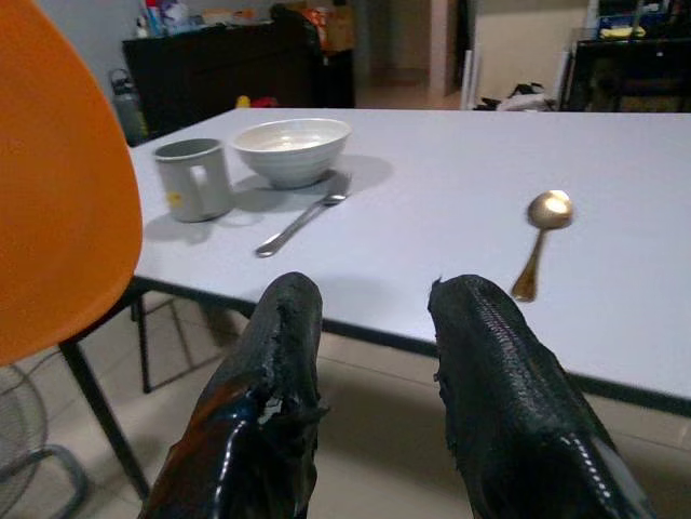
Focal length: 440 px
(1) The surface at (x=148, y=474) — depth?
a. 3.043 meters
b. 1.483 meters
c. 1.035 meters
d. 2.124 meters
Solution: c
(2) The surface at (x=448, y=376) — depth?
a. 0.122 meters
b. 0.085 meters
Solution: b
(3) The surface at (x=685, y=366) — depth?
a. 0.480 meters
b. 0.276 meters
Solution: b
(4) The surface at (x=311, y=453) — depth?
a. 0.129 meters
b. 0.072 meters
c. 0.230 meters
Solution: b
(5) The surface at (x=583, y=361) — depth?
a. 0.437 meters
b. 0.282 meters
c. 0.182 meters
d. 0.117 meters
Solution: b
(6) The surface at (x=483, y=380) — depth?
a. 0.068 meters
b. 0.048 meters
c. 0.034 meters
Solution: a
